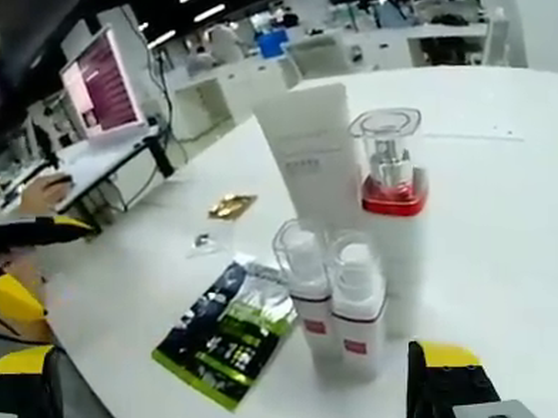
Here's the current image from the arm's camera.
(1) Is the point at [182, 98] more than 140 centimetres from where the picture was taken? (yes/no)
Solution: Yes
(2) What is the direct line distance between the point at [303, 410] and the point at [365, 186]? Roughly is fine. Don't use digits.
Solution: Sixteen centimetres
(3) I need to know which of the point at [303, 410] and the point at [258, 16] is farther from the camera.
Solution: The point at [258, 16]
(4) depth from camera for the point at [338, 19]
Roughly is fine. Don't use digits.
Solution: Four hundred fifty-seven centimetres
(5) Okay, how far behind the point at [419, 213] does the point at [114, 340] sit? Roughly is fine. Don't use digits.
Solution: Fourteen centimetres
(6) Quick one: depth of the point at [365, 186]? Roughly is fine. Don't use digits.
Solution: Seventeen centimetres
(7) How far off is the point at [419, 213] from the point at [114, 340]? Roughly is fine. Don't use digits.
Solution: Thirty-four centimetres
(8) What distance separates the point at [338, 19] from the point at [258, 16]? Roughly is fine. Don't use digits.
Solution: One hundred forty-four centimetres
